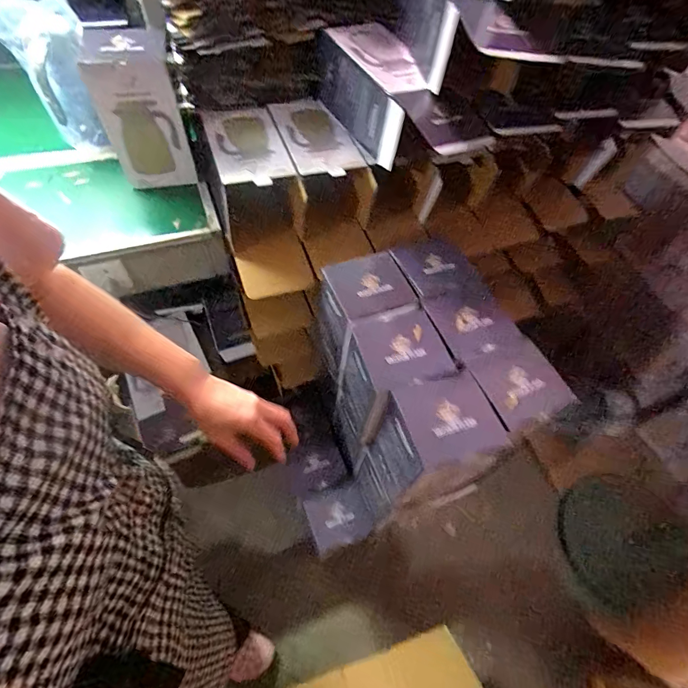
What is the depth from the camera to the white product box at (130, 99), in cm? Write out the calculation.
Opposite edges: (111, 29), (153, 189)
True span parallel to the image plane ≈ 36.1 cm
Span in the image = √((153 - 111)² + (189 - 29)²) = 165 px
Focal length ≈ 390 px
Distance from the camera = focal length × true span / span in the image = 390 × 36.1 / 165 = 85.3 cm
